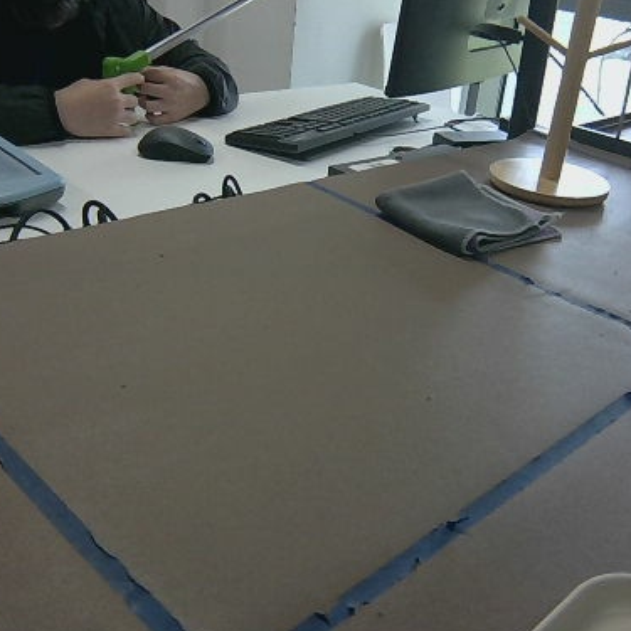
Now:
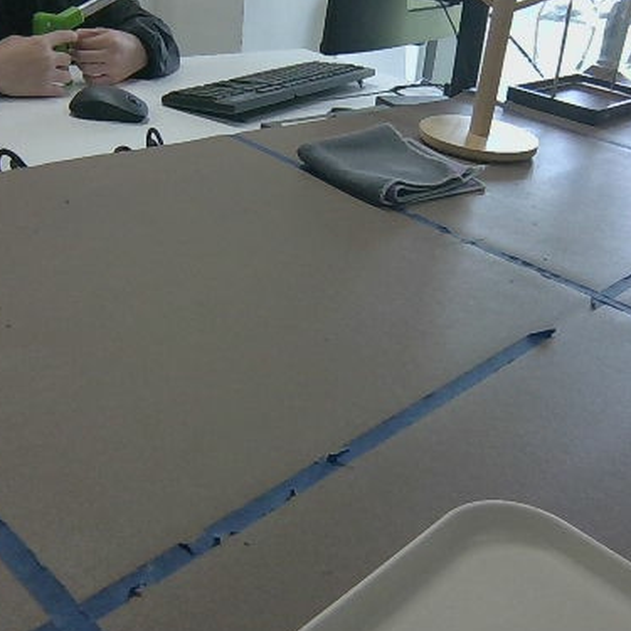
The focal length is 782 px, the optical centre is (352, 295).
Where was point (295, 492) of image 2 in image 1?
[420, 560]
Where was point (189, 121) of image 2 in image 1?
[255, 162]
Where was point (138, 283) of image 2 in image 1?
[240, 339]
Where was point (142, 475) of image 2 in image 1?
[271, 541]
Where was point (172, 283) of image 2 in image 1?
[272, 339]
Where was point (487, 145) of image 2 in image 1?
[558, 189]
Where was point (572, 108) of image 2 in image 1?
out of view
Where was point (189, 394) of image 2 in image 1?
[304, 456]
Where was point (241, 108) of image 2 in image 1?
[304, 147]
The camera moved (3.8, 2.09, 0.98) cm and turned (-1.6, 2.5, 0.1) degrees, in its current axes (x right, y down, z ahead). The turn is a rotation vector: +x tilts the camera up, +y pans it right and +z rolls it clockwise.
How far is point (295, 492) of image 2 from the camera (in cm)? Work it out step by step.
Same point in image 1: (420, 560)
Lens distortion: small
With the camera's turn undone = (420, 560) rotated by (1.6, -2.5, -0.1) degrees = (386, 535)
Shift in x = 386 - 295 = 91 px
Pixels from centre = 386 - 352 = 34 px
Depth = (focal length × move right - pixels from centre × move ahead) / shift = (782 × 3.8 - 34 × 0.98) / 91 = (2971.6 - 33.32) / 91 = 2938.28 / 91 = 32.3 cm
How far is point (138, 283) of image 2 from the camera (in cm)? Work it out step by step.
Same point in image 1: (240, 339)
Lens distortion: small
With the camera's turn undone = (240, 339) rotated by (1.6, -2.5, -0.1) degrees = (205, 318)
Shift in x = 205 - 138 = 67 px
Pixels from centre = 205 - 352 = -147 px
Depth = (focal length × move right - pixels from centre × move ahead) / shift = (782 × 3.8 - (-147) × 0.98) / 67 = (2971.6 - (-144.06)) / 67 = 3115.66 / 67 = 46.5 cm
